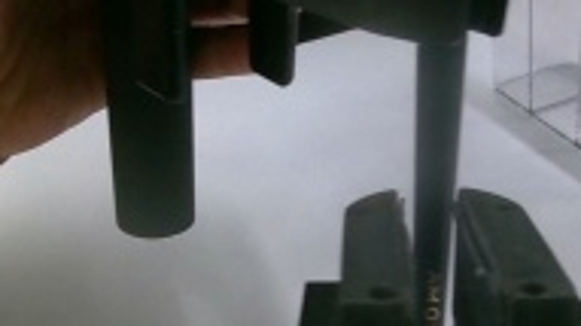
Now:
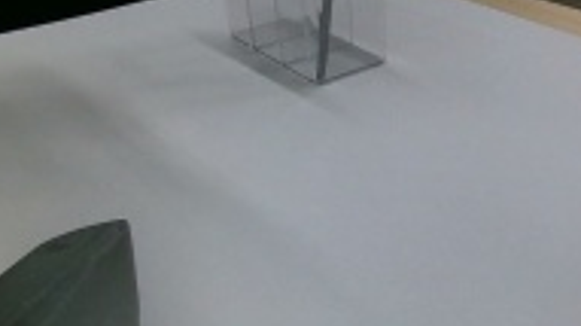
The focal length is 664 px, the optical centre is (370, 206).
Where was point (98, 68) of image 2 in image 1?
[327, 128]
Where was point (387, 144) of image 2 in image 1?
out of view
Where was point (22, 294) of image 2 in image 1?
on the gripper
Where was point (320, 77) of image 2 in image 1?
out of view
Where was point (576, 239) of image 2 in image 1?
out of view
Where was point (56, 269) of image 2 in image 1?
on the gripper
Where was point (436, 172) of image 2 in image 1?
out of view
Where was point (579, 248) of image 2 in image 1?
out of view
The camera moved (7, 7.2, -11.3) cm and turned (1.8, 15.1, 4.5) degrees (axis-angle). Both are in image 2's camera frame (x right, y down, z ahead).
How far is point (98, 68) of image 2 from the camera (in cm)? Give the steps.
Match in image 1: (327, 128)
Lens distortion: small
Without the rotation = (327, 128) rotated by (-1.8, -15.1, -4.5) degrees = (139, 156)
Shift in y = 156 - 68 = 88 px
Pixels from centre = 156 - 206 = -50 px
Depth = (focal length · move down - pixels from centre · move ahead) / shift = (664 · 7.2 - (-50) · (-11.3)) / 88 = (4780.8 - 565) / 88 = 4215.8 / 88 = 47.9 cm
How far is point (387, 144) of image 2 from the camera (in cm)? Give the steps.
Match in image 1: out of view, so can't triangulate
Depth by eye ≈ 36.0 cm
